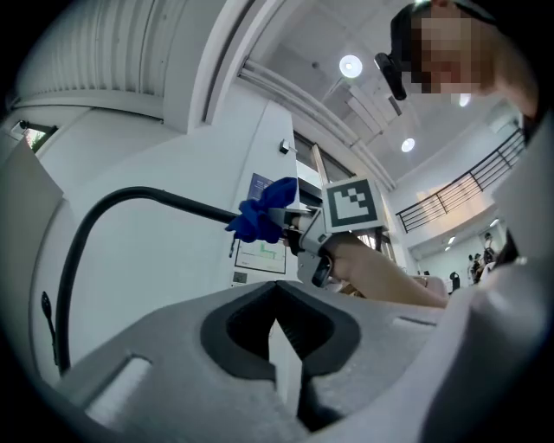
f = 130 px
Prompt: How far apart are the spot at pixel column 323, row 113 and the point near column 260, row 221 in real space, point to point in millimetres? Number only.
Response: 3397

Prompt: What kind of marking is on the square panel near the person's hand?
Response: It has a blocky black-and-white pattern, like a fiducial marker.

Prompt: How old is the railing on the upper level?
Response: I can't tell from the photo.

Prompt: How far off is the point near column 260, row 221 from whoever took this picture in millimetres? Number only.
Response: 210

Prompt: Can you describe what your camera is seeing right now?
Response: I see a bright indoor space with white walls, round ceiling lights and an upper level with a dark railing. A person wearing something dark on their head is at the upper right, and an arm reaches out toward a device with a square marker on it. A thick black curved tube or cable runs across the left side, and grey and black gripper parts fill the bottom.

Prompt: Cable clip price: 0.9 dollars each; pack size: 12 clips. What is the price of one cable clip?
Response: One cable clip costs 0.9 dollars.

